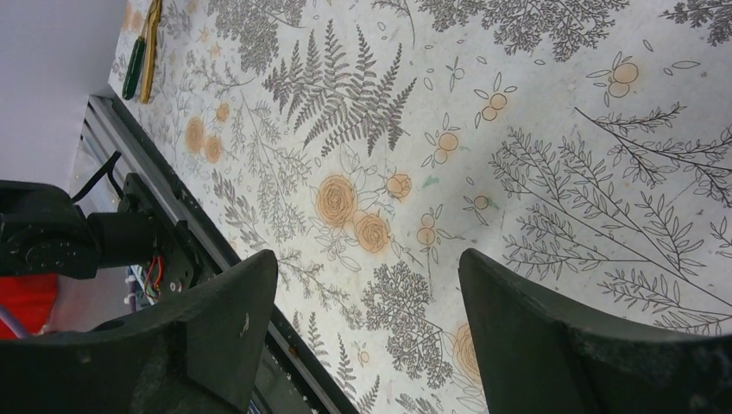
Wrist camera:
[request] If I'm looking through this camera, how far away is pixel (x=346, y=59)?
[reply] about 279 millimetres
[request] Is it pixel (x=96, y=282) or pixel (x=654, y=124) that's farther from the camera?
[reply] pixel (x=96, y=282)
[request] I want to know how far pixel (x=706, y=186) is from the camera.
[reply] about 161 millimetres
